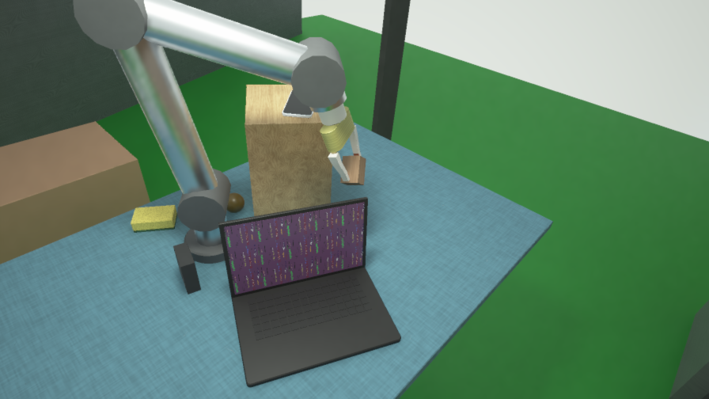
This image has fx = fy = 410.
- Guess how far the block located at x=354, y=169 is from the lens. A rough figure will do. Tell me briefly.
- Approximately 972 mm.
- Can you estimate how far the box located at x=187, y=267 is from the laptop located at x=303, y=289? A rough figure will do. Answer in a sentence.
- I get 264 mm.
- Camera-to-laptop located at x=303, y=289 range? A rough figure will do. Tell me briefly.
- Around 970 mm.
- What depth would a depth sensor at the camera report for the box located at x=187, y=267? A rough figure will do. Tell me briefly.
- Around 905 mm.
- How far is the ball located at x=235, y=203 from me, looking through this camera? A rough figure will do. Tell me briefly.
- About 1156 mm from the camera.
